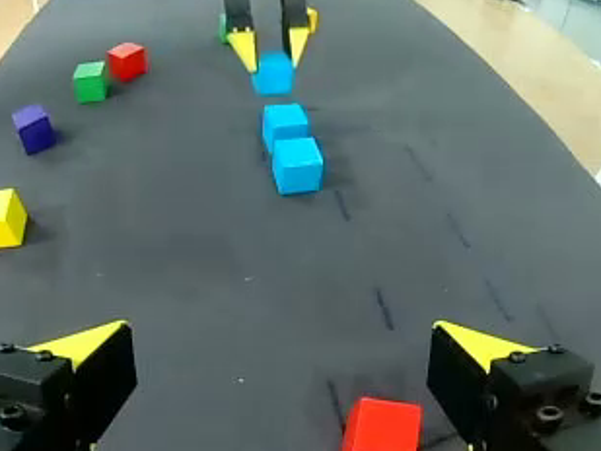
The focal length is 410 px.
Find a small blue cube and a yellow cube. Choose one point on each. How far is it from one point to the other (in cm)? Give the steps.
Small blue cube: pixel (294, 160), depth ≈ 29.1 cm
Yellow cube: pixel (0, 218), depth ≈ 22.1 cm
Gap in the image plane ≈ 19.9 cm
Depth gap = 29.1 − 22.1 = 7.0 cm
Distance = √(gap in the image plane² + depth gap²) = √(19.9² + 7.0²) = 21.1 cm
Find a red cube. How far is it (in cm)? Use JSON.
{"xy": [382, 432], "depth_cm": 15.9}
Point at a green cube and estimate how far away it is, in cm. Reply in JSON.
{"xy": [92, 80], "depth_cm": 35.8}
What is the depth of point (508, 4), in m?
3.503
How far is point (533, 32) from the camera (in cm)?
301.2
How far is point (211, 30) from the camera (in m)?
0.508
